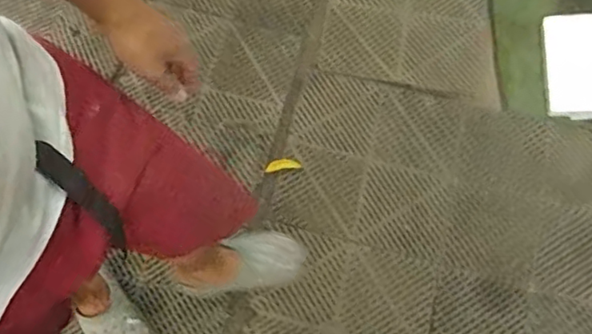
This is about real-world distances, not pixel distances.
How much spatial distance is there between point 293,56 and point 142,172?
2.929ft

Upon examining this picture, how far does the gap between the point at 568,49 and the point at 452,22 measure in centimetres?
28.0

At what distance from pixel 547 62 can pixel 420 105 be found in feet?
1.051

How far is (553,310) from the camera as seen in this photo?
1.341 m

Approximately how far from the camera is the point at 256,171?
1401 millimetres

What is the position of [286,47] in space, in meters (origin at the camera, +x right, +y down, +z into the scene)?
(-0.026, -0.305, 1.520)

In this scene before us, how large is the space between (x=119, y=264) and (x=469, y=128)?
881mm

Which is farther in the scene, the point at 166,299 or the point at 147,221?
the point at 166,299

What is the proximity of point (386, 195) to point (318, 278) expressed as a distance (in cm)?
24.9

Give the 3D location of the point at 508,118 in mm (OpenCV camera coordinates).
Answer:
(512, -117, 1479)

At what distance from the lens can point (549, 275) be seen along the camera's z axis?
1.364 meters

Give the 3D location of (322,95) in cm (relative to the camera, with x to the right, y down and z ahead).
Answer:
(6.4, -17.7, 148.7)

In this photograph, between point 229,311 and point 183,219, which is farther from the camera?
point 229,311

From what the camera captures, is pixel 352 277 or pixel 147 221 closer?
pixel 147 221

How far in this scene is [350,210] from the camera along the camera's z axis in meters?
1.399

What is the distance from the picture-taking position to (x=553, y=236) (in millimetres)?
1397

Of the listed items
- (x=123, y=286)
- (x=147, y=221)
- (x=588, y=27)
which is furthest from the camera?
(x=588, y=27)

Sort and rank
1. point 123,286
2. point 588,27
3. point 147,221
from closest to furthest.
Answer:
point 147,221 < point 123,286 < point 588,27

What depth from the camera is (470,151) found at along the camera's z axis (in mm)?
1459

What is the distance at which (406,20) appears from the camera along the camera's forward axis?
154.9 centimetres

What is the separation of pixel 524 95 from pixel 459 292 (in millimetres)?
514

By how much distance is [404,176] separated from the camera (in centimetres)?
143.6

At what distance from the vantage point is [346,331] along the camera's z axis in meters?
1.340
